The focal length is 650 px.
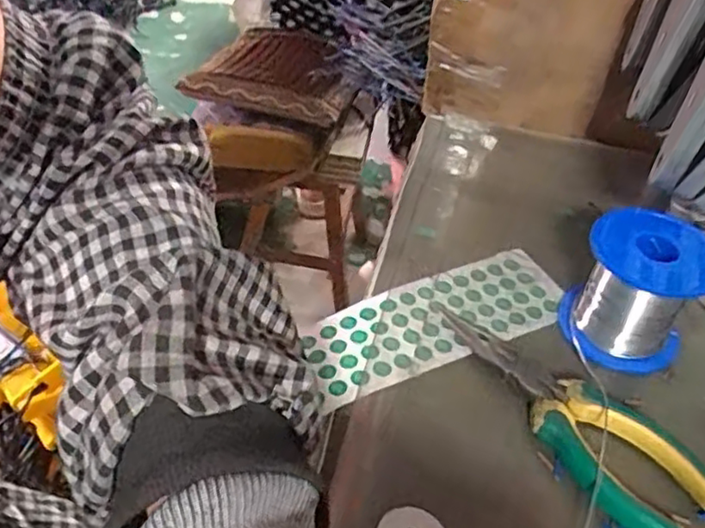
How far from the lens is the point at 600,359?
0.361 metres

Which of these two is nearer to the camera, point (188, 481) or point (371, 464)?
point (188, 481)

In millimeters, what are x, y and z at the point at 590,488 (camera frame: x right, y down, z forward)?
(106, 101, 292)

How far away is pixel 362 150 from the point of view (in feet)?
3.735

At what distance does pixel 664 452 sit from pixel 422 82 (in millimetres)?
368

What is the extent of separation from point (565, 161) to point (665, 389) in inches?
8.38

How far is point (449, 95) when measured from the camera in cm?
54.5

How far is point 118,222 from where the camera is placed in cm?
25.7

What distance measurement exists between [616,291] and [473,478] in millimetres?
122

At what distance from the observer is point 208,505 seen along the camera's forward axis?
0.178m

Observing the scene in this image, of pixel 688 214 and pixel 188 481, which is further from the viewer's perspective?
pixel 688 214

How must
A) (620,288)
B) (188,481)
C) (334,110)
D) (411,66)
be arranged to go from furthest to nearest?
(334,110) → (411,66) → (620,288) → (188,481)

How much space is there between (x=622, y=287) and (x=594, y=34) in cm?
22.9

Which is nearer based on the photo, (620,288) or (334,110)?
(620,288)

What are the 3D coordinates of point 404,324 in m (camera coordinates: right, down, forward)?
(0.029, 0.034, 0.368)

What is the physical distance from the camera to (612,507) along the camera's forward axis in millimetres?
287

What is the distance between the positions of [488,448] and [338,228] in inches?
46.20

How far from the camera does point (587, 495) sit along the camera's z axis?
0.293 m

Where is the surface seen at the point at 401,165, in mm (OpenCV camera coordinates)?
(98, -198, 1309)

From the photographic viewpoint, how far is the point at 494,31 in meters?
0.500

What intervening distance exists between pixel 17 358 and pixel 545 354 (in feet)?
3.134

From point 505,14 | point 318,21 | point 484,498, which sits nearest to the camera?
point 484,498

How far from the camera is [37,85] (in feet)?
0.846
